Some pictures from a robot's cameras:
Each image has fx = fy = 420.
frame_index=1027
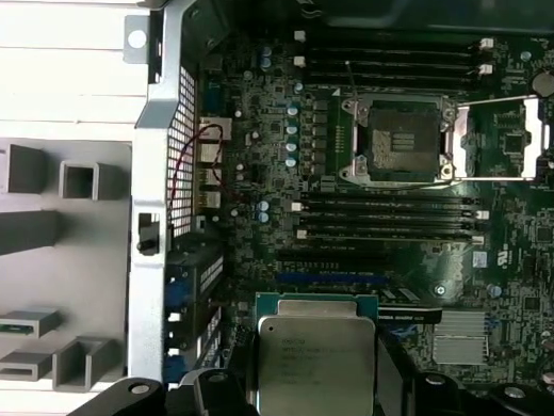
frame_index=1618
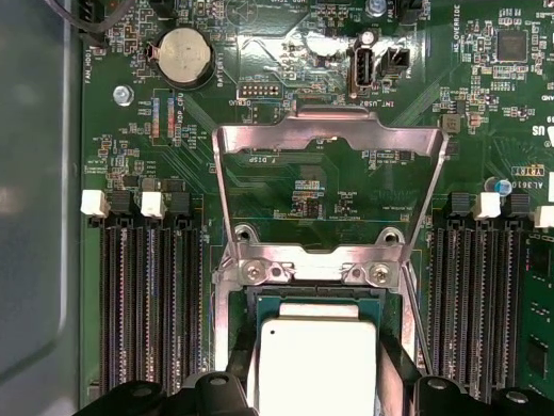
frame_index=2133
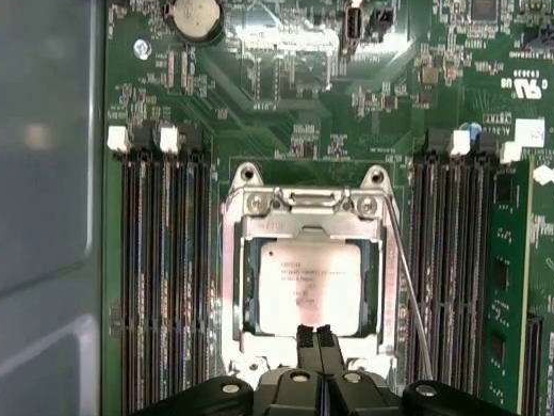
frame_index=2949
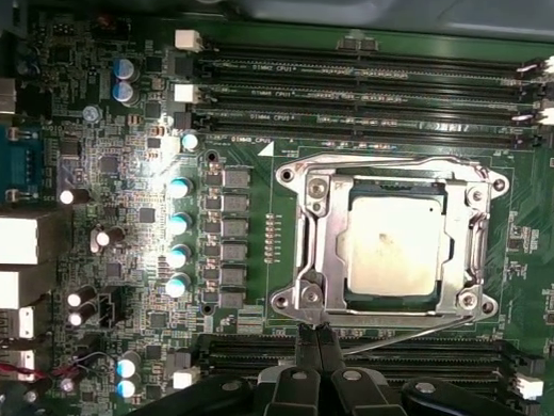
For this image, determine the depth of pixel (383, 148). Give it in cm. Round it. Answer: 18
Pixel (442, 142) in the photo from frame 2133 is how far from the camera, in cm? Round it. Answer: 16
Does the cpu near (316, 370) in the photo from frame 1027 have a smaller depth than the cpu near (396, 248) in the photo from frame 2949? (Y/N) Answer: Y.
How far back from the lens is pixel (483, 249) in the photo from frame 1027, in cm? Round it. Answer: 34
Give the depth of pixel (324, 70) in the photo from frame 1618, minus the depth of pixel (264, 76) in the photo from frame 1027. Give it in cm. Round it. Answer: -19
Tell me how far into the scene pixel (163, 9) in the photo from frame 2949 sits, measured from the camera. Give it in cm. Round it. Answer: 17
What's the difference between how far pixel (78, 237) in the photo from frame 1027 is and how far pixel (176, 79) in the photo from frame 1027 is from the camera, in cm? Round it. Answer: 16
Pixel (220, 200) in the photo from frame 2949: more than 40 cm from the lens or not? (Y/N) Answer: N.
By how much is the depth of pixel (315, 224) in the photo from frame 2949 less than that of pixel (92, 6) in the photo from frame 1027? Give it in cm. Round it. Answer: 19
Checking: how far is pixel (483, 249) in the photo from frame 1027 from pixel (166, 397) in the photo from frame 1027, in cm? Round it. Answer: 31
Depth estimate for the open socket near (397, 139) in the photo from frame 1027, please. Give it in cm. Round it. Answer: 34
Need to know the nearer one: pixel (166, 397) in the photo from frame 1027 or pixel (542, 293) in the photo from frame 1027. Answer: pixel (166, 397) in the photo from frame 1027
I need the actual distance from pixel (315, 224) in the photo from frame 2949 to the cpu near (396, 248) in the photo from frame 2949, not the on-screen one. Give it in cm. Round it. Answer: 4
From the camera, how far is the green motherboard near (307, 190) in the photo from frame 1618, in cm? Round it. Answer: 16
